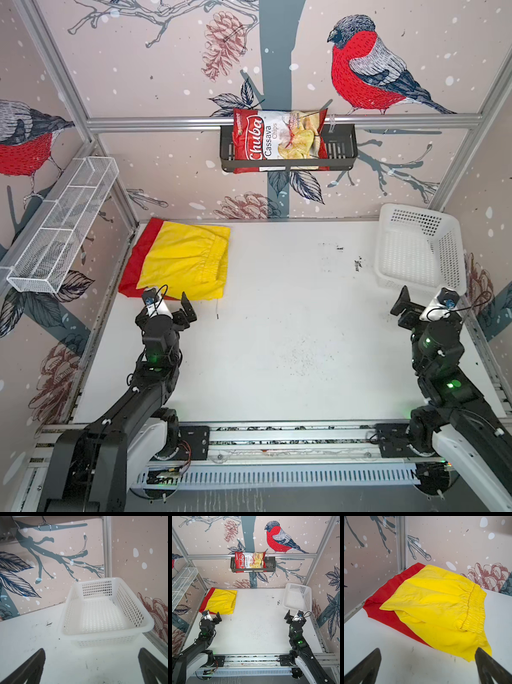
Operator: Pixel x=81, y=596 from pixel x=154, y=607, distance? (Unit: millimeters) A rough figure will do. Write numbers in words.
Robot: Three hundred forty-eight millimetres
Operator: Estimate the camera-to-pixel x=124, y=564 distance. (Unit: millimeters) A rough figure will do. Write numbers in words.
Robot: Four hundred thirty-one millimetres
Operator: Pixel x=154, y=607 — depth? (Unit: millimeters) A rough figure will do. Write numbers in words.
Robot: Three hundred twenty-eight millimetres
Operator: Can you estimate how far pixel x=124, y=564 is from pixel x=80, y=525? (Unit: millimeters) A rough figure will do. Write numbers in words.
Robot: Two hundred eighty-eight millimetres
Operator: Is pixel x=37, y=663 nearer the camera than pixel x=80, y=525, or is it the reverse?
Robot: Pixel x=37, y=663
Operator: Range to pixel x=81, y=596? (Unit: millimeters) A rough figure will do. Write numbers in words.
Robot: Five hundred thirty-six millimetres
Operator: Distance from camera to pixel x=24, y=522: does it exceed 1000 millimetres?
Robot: No
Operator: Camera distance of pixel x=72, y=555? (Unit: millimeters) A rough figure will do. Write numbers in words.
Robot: Five hundred twenty-seven millimetres
